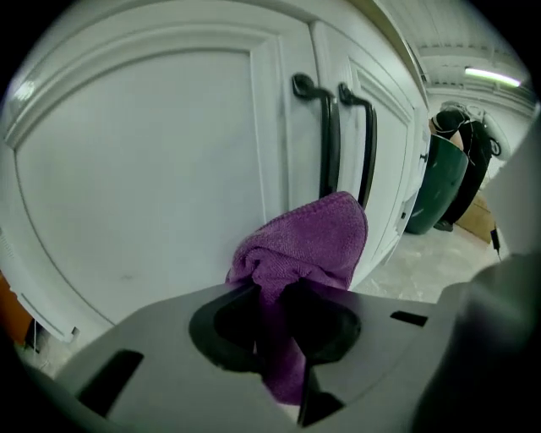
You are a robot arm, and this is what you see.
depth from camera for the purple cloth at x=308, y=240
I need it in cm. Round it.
9cm
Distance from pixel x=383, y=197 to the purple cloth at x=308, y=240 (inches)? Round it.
7in
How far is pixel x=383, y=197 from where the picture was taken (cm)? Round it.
16cm
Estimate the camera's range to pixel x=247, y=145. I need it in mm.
58mm
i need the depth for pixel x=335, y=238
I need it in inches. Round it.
4in
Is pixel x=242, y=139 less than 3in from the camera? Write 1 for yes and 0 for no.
1
